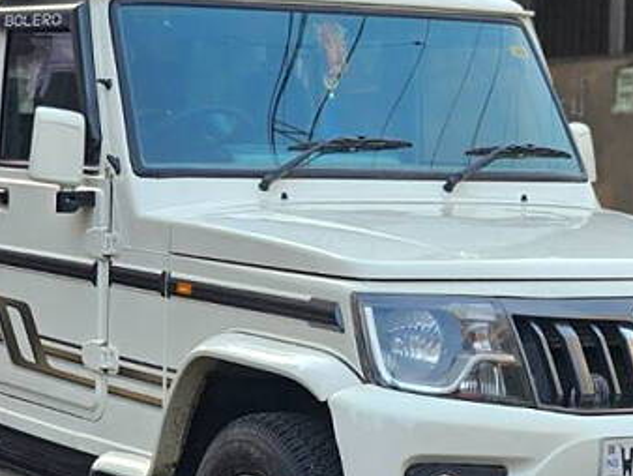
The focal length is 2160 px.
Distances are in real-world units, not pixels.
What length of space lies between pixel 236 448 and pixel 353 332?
57 centimetres

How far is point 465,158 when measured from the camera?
7033 mm

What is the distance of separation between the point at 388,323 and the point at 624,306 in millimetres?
646

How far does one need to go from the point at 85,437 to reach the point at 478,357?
1.73 m

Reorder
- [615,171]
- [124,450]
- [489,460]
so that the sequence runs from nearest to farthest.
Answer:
[489,460] < [124,450] < [615,171]

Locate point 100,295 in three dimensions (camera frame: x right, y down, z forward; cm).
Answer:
(-66, 17, 661)

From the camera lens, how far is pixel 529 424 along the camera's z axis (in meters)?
5.35

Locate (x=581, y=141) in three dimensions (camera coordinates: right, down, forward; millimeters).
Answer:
(908, -331, 7410)

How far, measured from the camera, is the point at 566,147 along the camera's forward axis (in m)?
7.35

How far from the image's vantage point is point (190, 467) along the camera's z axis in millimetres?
6339

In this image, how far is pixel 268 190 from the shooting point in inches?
258

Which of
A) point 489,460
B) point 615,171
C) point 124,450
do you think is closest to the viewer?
point 489,460

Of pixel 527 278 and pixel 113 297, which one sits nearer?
pixel 527 278

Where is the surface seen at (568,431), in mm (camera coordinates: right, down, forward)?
(627, 483, 5364)

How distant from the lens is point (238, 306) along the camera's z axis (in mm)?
5906

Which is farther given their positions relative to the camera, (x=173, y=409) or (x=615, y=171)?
(x=615, y=171)

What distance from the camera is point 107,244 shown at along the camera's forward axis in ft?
21.5

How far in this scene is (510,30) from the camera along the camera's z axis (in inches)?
296

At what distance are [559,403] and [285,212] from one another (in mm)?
1292

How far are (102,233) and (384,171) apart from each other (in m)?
0.91

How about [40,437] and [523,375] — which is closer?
[523,375]

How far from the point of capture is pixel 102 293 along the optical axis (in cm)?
660

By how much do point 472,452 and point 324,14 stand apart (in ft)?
7.21
